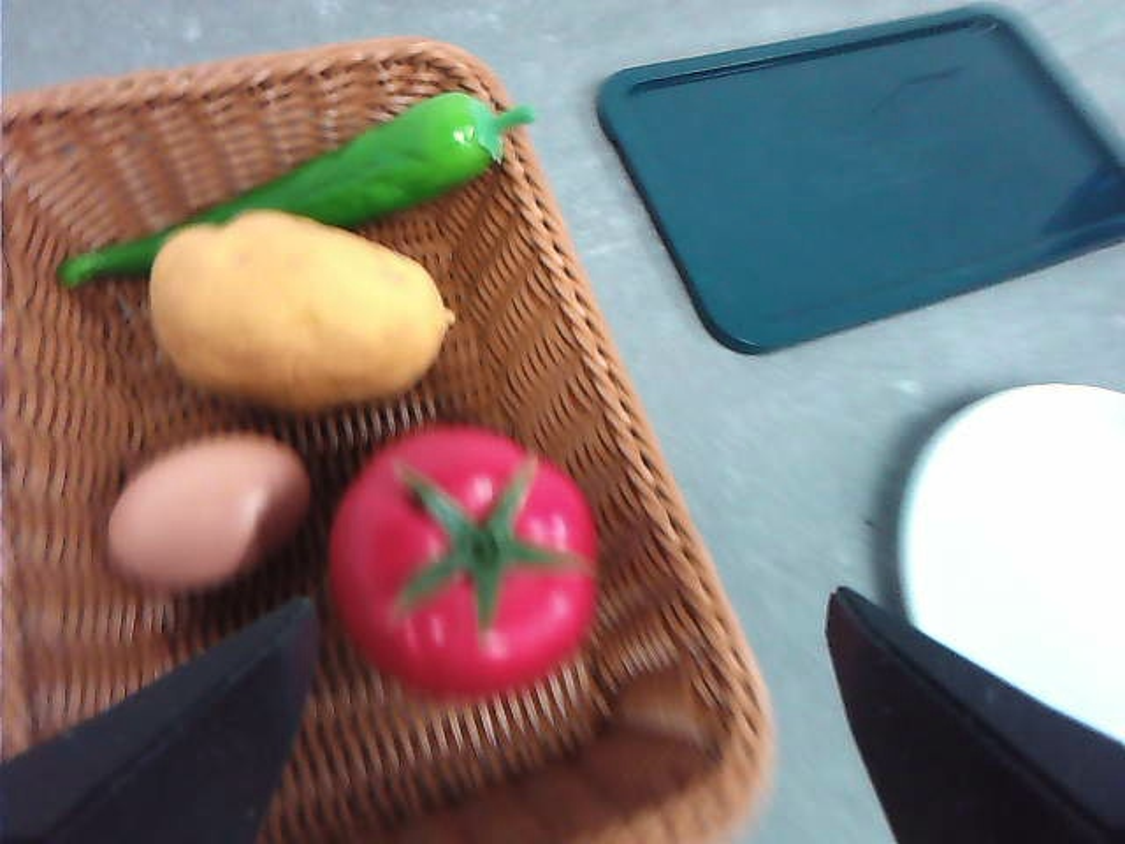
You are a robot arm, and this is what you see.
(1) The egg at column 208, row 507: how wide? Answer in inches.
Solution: 1.6 in
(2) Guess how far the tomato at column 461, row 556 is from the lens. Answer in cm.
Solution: 21.8 cm
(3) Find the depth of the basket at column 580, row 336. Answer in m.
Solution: 0.271 m
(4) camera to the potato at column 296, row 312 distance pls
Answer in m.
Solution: 0.253 m
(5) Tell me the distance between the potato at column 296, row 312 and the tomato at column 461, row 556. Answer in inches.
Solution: 3.9 in
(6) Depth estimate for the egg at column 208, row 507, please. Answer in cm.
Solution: 24.4 cm
